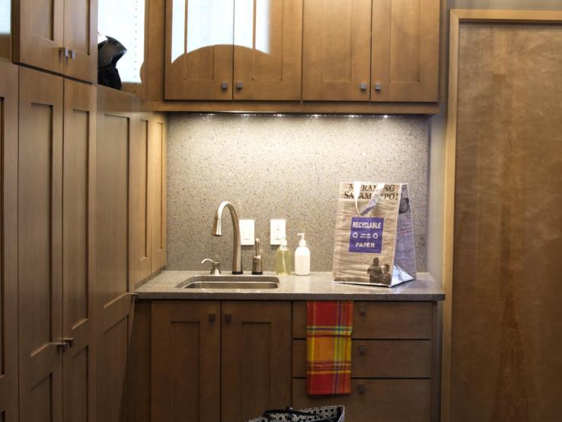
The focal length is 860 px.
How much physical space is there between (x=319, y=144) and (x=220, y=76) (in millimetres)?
640

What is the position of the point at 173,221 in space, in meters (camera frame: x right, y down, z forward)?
(-0.53, 0.05, 4.35)

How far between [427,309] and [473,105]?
1163 mm

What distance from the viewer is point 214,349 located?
12.3 feet

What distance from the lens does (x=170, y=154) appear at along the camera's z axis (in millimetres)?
4341

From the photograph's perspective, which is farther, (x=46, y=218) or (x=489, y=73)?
(x=489, y=73)

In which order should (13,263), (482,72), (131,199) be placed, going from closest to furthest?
(13,263)
(131,199)
(482,72)

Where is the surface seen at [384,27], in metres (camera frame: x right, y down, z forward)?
(0.47, -0.84, 3.90)

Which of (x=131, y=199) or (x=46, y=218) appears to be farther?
(x=131, y=199)

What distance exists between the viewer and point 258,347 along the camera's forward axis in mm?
3739

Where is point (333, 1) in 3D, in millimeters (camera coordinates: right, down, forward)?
(240, -954, 3914)

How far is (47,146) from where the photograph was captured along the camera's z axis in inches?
103

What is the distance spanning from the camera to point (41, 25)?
100 inches

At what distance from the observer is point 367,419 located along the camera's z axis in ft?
12.2

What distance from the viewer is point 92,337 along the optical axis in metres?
3.10

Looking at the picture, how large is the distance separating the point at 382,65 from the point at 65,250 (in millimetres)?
1790

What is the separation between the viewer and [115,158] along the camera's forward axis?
11.1ft

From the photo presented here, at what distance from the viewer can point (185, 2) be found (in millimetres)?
3949

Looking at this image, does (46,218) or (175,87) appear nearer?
(46,218)

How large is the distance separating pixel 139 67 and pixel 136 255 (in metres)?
0.83

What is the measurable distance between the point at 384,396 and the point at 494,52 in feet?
5.93

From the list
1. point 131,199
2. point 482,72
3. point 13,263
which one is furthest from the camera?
point 482,72

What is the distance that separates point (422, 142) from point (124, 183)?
1.55 metres
